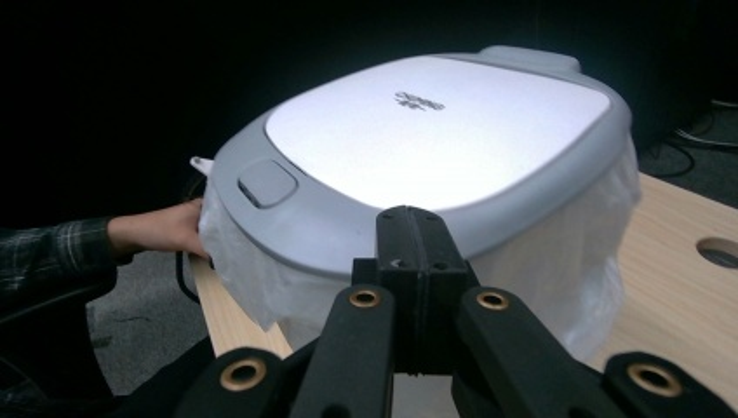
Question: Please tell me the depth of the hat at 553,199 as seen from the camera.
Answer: hat not visible

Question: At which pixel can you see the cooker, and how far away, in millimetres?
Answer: 418,148, 175 millimeters

